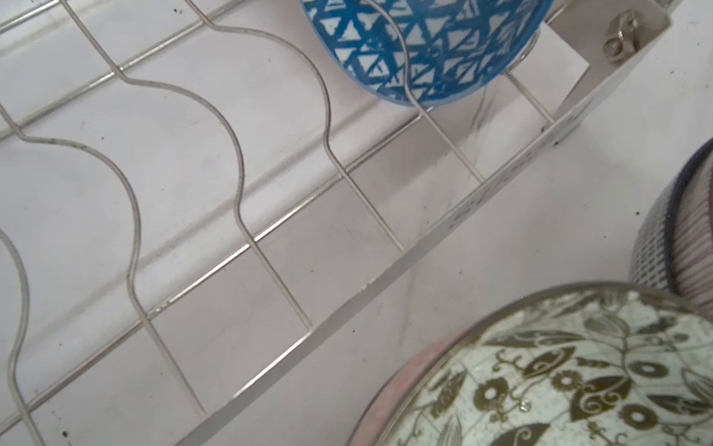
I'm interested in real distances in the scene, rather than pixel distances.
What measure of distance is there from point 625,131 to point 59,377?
0.877 feet

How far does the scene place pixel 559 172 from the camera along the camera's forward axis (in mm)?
211

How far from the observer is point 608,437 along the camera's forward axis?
0.412ft

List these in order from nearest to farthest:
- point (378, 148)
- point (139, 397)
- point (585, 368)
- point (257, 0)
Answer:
1. point (585, 368)
2. point (139, 397)
3. point (378, 148)
4. point (257, 0)

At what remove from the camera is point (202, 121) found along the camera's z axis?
0.649 feet

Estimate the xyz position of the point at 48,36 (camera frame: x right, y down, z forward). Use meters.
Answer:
(-0.143, -0.079, 0.205)

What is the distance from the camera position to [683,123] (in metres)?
0.232

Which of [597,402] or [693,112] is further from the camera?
[693,112]

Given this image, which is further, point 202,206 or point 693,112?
point 693,112

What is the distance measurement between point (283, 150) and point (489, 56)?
0.301ft

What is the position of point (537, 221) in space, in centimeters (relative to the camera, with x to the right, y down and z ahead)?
(8.0, 0.0, 20.0)

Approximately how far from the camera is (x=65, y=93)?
0.195 meters

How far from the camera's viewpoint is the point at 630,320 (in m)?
0.102

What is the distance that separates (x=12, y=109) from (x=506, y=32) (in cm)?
20.0

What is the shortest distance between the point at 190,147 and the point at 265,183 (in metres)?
0.036

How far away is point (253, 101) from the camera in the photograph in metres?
0.205

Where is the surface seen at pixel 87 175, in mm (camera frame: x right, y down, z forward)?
(-112, -18, 181)

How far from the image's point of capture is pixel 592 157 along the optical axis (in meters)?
0.217

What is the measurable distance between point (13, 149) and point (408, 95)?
0.538 ft

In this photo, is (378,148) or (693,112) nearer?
(378,148)

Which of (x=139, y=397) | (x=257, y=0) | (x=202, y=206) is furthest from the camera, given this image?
(x=257, y=0)

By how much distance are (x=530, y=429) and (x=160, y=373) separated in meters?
0.128

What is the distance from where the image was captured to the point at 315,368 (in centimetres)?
16.4
